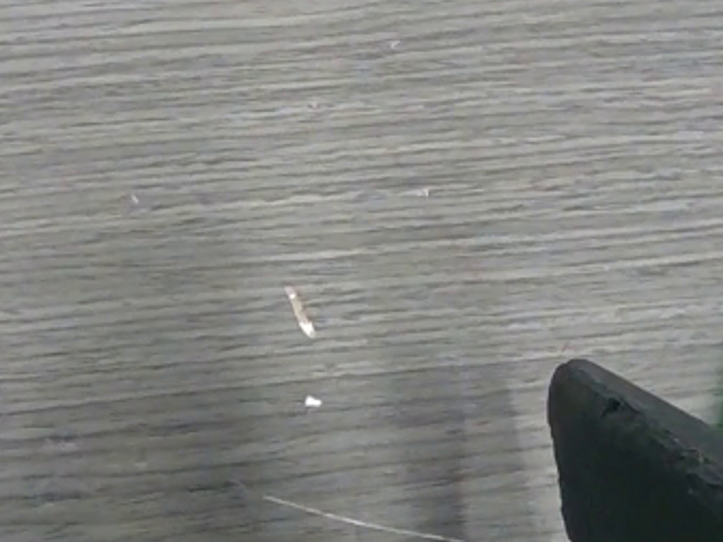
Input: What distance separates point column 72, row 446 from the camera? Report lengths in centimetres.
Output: 17.0
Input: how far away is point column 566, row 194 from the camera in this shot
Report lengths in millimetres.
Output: 196
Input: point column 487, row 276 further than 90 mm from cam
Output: yes
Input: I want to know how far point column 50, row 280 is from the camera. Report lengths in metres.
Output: 0.179
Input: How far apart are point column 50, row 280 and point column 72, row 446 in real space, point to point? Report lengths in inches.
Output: 1.3
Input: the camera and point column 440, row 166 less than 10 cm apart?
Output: no
